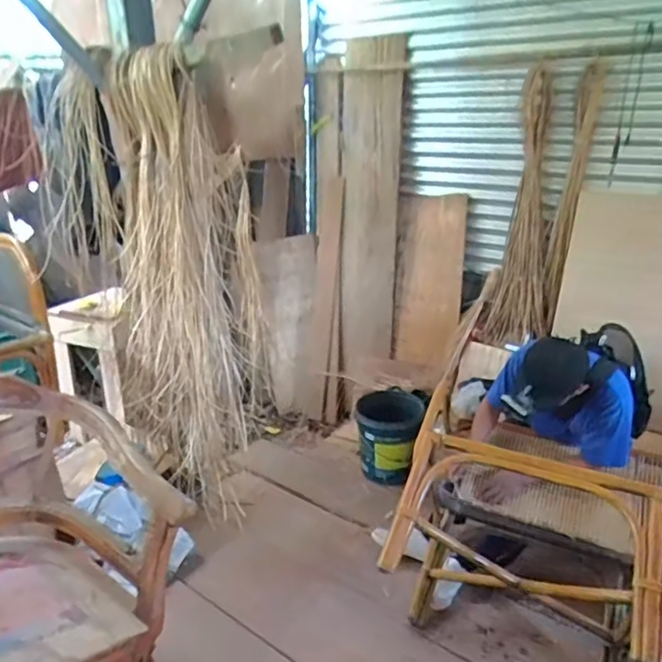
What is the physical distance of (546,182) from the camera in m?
2.26

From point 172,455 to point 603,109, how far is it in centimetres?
206.8

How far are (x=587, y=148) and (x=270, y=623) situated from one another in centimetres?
203.7

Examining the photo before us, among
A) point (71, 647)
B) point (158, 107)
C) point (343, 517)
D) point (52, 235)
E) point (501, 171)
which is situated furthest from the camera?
point (501, 171)

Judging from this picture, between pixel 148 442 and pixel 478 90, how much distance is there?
1.95 m

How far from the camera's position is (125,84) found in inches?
62.31

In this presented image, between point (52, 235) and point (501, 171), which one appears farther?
point (501, 171)

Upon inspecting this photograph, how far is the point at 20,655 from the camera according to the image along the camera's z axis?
0.99 metres

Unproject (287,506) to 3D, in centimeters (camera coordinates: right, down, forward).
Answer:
(-16.2, 66.1, 205.1)

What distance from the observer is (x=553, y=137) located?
220.8cm

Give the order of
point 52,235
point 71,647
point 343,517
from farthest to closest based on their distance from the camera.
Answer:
point 343,517, point 52,235, point 71,647

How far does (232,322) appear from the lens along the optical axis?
1774mm

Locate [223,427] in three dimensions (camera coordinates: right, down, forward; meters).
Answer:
(-0.357, 0.321, 1.815)

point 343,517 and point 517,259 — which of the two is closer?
point 343,517

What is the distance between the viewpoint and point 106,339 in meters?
2.36

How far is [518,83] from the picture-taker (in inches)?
87.21

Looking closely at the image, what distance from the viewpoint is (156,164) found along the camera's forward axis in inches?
61.82

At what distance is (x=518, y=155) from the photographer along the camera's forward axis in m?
2.27

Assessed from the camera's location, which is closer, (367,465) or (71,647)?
(71,647)

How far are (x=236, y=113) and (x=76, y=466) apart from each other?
179.1cm

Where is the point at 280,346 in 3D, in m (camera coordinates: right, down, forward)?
(-0.272, 0.081, 2.924)

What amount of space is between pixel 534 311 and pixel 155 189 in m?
1.58

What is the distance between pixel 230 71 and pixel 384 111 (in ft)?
2.45
